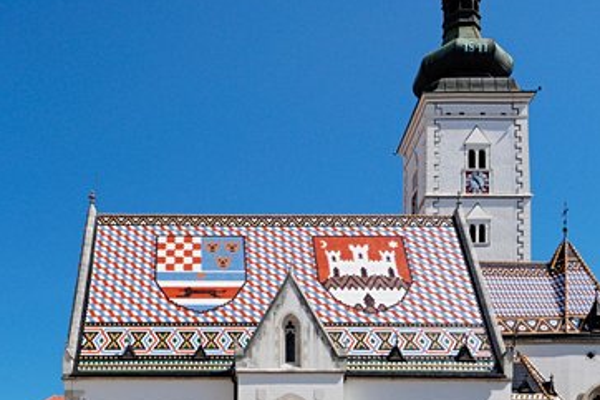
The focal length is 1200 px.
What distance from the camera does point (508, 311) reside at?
50.4m

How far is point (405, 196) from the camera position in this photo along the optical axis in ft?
246

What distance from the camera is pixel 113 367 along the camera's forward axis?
43801mm

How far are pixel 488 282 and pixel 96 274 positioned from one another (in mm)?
16683

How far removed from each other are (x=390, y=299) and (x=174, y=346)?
28.6ft

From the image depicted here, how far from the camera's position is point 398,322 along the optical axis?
46055 mm

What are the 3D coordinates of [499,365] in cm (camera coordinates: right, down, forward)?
(749, 621, 4433)

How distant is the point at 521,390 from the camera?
4563 centimetres

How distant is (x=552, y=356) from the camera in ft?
160

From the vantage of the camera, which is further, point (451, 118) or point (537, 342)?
point (451, 118)

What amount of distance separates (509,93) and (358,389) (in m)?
27.2

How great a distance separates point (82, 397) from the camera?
143 feet

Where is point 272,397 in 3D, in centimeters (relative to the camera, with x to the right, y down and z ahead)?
(-98, 708, 4273)

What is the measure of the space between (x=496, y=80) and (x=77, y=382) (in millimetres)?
33032

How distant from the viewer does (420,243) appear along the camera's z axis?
5017cm

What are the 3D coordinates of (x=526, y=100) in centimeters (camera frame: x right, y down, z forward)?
(1251, -549, 6603)

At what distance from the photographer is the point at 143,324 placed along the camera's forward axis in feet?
148

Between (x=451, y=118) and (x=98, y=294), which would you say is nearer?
(x=98, y=294)

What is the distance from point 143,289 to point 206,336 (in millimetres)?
3468

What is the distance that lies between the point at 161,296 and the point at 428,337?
1044cm

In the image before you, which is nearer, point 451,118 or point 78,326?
point 78,326
